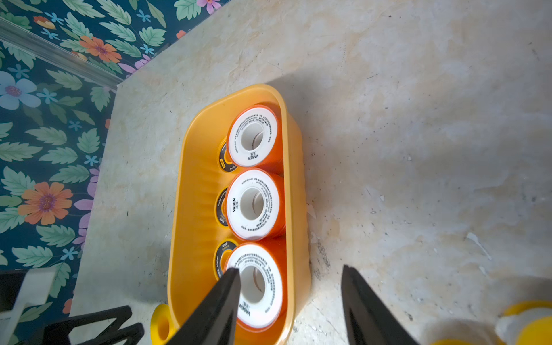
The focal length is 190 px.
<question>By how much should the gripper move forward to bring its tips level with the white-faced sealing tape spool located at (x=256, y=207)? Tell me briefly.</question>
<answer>Looks like 10.2 cm.</answer>
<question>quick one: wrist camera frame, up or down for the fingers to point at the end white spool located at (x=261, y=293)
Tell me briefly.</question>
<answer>Shift down.</answer>
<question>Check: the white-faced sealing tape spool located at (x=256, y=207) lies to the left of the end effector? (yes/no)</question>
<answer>Yes</answer>
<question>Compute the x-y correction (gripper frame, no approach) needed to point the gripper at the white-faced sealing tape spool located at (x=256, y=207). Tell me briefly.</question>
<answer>Go 2.9 cm to the left and 3.7 cm down.</answer>
